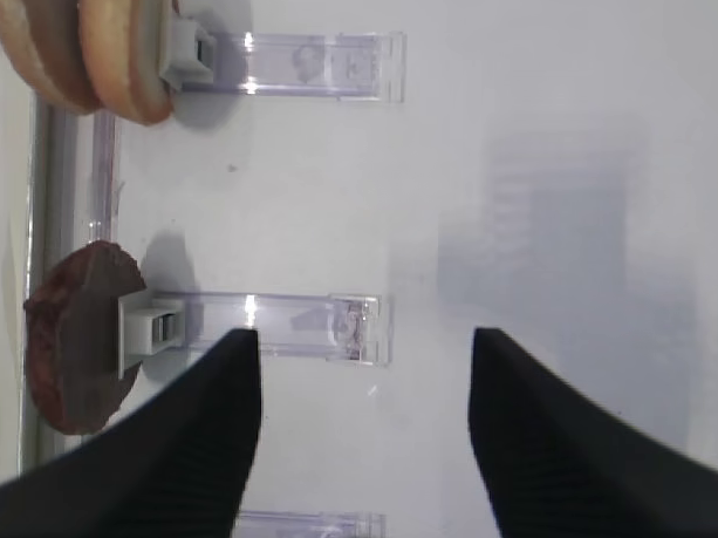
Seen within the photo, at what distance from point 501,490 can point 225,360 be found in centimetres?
5.4

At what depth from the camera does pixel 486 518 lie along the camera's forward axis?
1.095 feet

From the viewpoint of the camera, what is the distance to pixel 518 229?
32.1 centimetres

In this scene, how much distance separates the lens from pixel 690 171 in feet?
1.026

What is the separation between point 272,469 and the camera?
0.340 m

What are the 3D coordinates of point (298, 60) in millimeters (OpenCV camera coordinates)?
(-35, -119, 323)

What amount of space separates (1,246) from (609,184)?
351mm

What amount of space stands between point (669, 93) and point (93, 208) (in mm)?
332

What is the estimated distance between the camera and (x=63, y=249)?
33.9 centimetres

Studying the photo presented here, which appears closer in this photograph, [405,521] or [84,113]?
[84,113]

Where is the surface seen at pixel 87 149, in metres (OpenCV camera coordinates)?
(-0.158, -0.070, 0.335)

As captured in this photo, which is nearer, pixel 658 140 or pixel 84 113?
pixel 84 113

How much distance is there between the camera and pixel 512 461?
0.095 meters

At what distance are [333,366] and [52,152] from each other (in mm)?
203

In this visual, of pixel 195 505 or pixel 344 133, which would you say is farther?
pixel 344 133

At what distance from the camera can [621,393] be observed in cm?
32.4

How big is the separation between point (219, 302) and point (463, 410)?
0.504 feet

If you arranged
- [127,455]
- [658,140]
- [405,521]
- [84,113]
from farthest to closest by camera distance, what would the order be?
[405,521], [658,140], [84,113], [127,455]

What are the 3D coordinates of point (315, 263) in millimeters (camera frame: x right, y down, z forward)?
(-25, -3, 330)

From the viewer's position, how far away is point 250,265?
333 mm

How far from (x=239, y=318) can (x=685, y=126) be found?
27.2 centimetres

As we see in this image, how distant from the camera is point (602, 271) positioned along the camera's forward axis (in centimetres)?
32.0

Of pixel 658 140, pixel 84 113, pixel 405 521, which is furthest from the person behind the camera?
pixel 405 521
